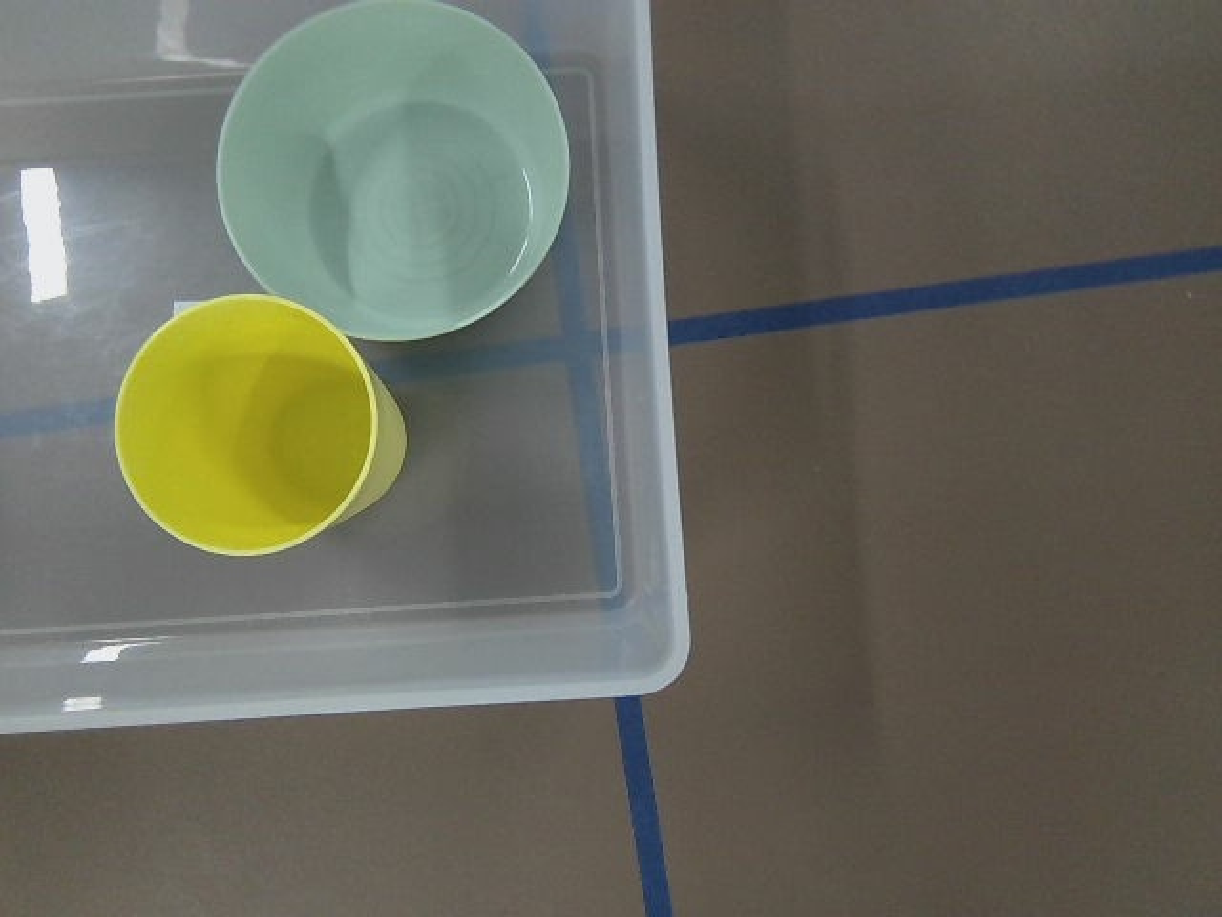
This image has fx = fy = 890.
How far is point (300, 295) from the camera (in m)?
0.330
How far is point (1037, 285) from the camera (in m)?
0.346
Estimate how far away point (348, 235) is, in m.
0.343
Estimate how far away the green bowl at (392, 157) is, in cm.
31.3
